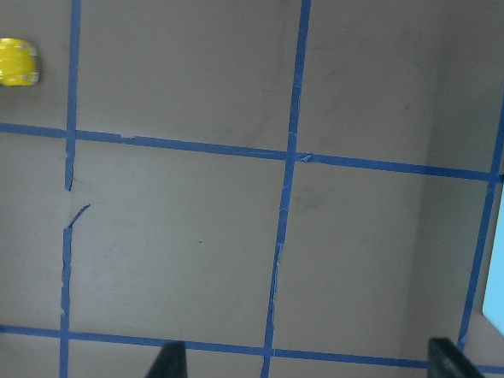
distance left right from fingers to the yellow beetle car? Left by 28.1 cm
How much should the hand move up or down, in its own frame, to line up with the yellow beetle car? Up by 18.7 cm
